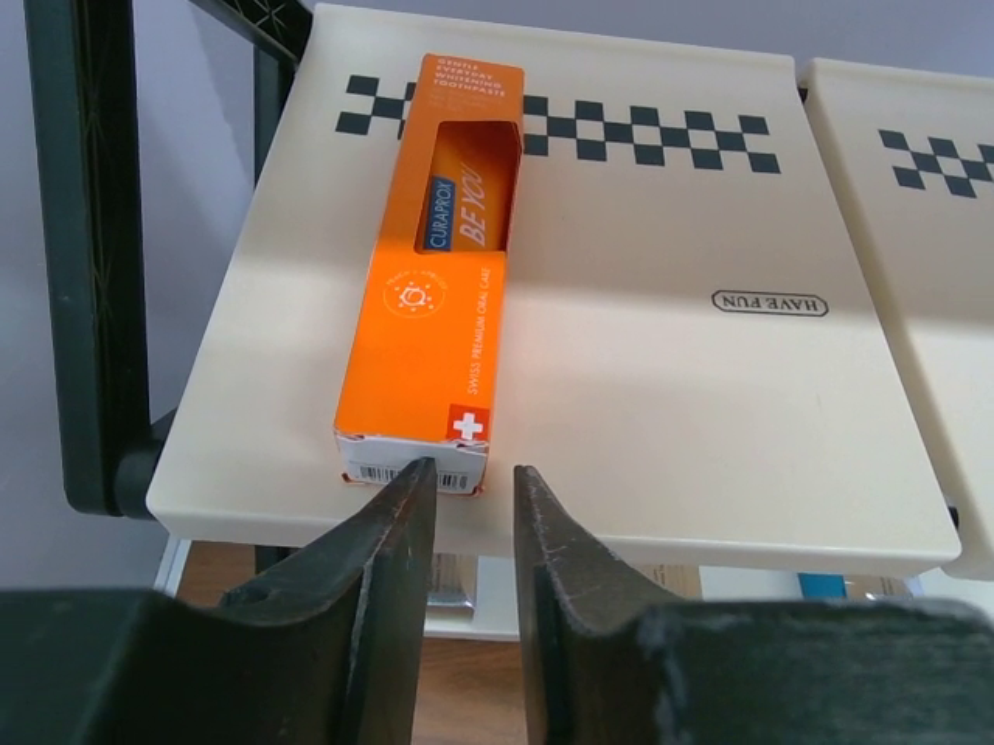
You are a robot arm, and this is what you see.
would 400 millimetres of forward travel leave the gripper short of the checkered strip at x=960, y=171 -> Nope
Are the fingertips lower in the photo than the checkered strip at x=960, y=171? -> Yep
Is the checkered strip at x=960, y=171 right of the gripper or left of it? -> Right
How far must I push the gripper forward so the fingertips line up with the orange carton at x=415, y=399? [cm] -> Roughly 1.1 centimetres
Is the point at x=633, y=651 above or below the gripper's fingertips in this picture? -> Below
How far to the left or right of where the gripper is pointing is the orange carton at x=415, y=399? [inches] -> Left 0.5 inches
